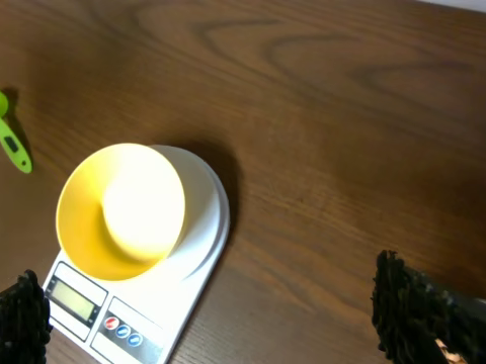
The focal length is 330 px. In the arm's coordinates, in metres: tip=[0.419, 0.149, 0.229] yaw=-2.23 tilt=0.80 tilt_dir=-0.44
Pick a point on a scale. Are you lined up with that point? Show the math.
Scale: at (120, 317)
Spot straight below the gripper: (255, 299)
Error right in the image ≈ -0.127 m
Error up in the image ≈ -0.017 m
Image right, in the arm's axes = (cos(yaw), sin(yaw)) = (cos(-2.23), sin(-2.23)) = (-0.612, -0.790)
Image up, in the arm's axes = (-sin(yaw), cos(yaw)) = (0.790, -0.612)
Move = error right · image right + error up · image up = -0.127 · (-0.612, -0.790) + (-0.017) · (0.790, -0.612) = (0.064, 0.111) m
Target = tip + move = (0.419, 0.149) + (0.064, 0.111) = (0.483, 0.260) m
Length of the move = √(0.064² + 0.111²) = 0.128 m
Lined up (within 0.02 m)? 0.128 ≥ 0.02, so no
